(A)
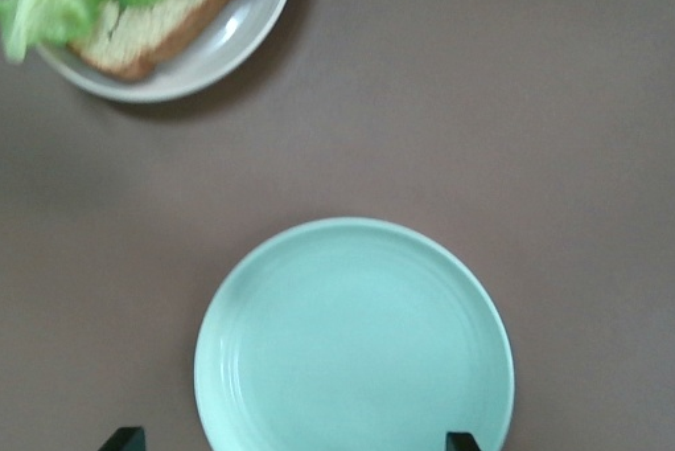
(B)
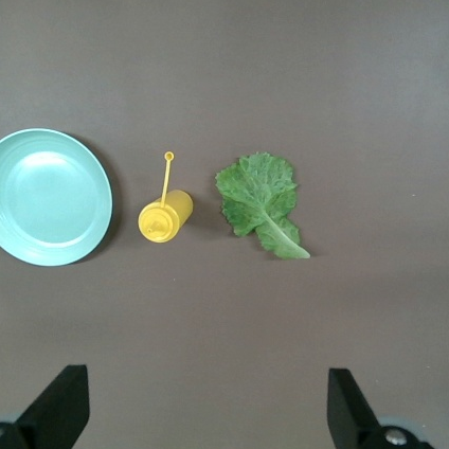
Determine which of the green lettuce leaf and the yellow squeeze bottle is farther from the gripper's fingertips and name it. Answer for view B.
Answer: green lettuce leaf
